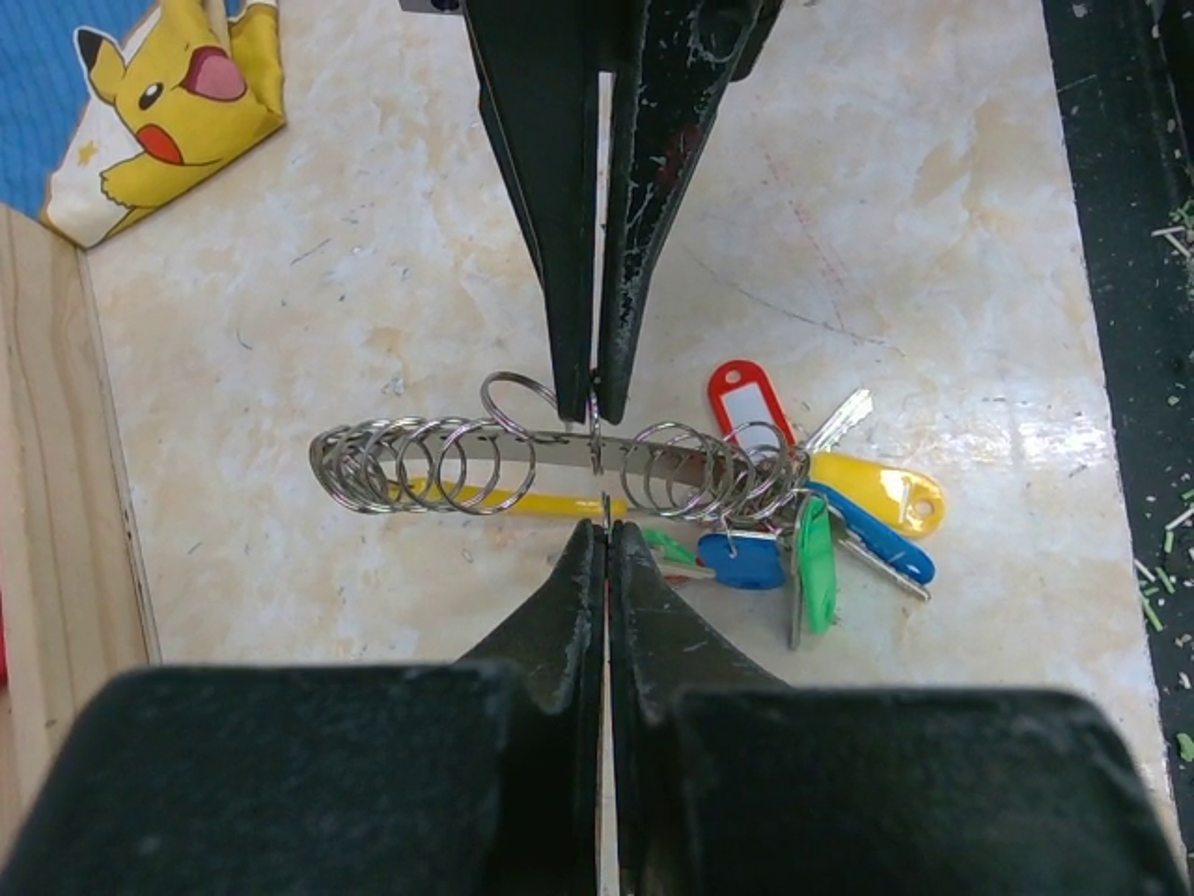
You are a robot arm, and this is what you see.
<question>Quick question, how long is the yellow-tagged key seen at (905, 499) (cm)? A rough figure will do.</question>
<answer>Approx. 4 cm.</answer>
<question>What is the Euclidean distance between the yellow-tagged key seen at (905, 499) and the green tag seen at (814, 551) (cm)? A rough figure will do.</question>
<answer>Approx. 5 cm.</answer>
